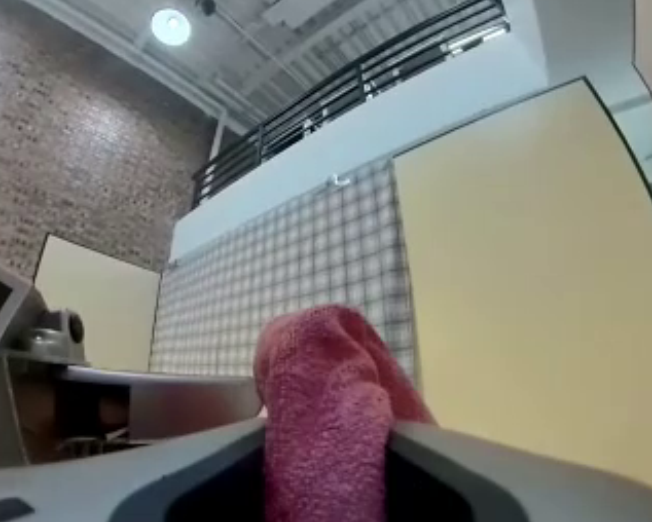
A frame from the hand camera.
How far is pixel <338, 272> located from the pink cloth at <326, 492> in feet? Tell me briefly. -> Straight-line distance, pixel <338, 272> to the pink cloth at <326, 492>: 3.3 feet.
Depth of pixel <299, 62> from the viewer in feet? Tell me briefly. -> The z-distance from the camera to pixel <299, 62> is 13.1 feet.
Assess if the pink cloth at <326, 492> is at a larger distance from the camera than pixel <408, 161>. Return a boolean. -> False
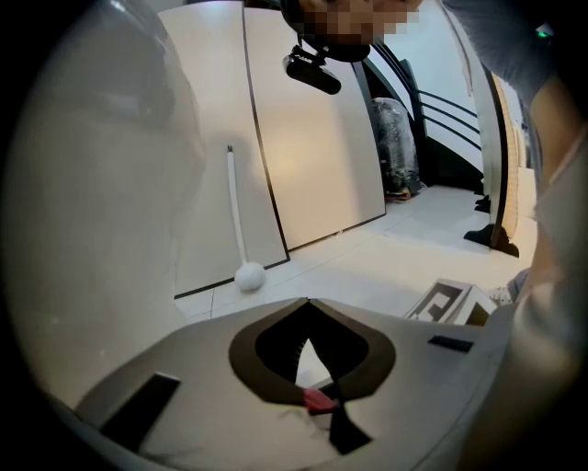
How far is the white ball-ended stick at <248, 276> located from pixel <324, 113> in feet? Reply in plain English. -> Straight-line distance, the white ball-ended stick at <248, 276> to pixel <324, 113>: 2.6 feet.
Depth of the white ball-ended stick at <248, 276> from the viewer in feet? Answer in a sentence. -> The z-distance from the camera to the white ball-ended stick at <248, 276> is 1.4 feet.
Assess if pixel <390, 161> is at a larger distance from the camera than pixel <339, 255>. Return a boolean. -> True
